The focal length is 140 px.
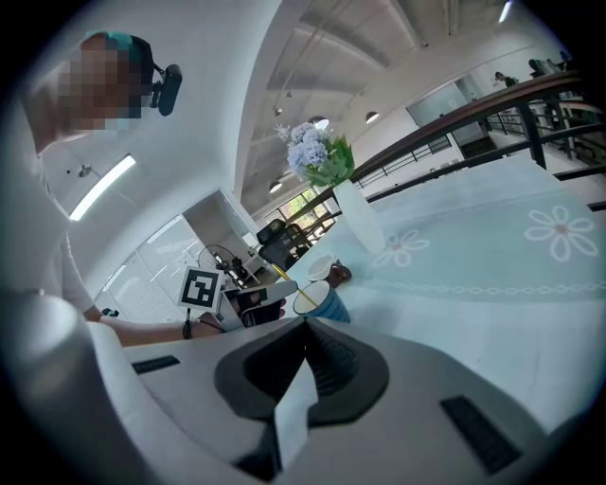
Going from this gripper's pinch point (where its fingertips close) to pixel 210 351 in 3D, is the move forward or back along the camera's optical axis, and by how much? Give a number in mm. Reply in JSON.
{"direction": "back", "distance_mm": 59}

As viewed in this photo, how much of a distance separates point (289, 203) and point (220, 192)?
10.102 feet

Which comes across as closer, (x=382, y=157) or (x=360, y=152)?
(x=382, y=157)

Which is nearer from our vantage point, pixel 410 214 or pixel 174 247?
pixel 410 214

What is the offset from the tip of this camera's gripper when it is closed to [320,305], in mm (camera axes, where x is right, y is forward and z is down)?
(30, 98, 40)

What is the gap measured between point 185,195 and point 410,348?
327.2cm

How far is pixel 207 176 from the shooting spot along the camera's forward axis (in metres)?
2.368

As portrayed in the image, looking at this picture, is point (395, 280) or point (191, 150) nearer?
point (395, 280)

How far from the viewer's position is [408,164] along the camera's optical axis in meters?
4.070

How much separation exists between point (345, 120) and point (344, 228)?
588.5 cm

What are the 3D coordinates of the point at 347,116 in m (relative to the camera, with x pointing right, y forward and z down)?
(1.547, 4.047, -4.623)

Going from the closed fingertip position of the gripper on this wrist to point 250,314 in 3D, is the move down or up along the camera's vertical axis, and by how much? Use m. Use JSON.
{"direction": "down", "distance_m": 0.073}

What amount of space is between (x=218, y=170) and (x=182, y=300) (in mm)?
3204

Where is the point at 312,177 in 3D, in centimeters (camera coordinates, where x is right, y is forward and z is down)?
(1.8, 31.4, -15.3)

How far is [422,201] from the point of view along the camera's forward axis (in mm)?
419

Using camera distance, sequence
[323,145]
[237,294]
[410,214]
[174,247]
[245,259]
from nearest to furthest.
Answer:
[237,294], [323,145], [410,214], [174,247], [245,259]

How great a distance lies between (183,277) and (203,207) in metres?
1.456

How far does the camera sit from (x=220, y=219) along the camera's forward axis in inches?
138.54

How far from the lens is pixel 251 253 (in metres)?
3.894

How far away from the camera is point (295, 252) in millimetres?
1457

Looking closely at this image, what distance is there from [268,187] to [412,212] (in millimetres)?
5200

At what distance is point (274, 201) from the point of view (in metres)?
5.019

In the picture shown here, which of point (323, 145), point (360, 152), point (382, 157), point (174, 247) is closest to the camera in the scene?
point (323, 145)

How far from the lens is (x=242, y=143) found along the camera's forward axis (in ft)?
5.043

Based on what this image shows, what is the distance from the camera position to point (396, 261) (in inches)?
11.70

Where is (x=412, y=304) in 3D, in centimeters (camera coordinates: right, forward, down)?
(17.6, 19.3, 10.0)

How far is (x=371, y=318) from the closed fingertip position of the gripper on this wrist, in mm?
191
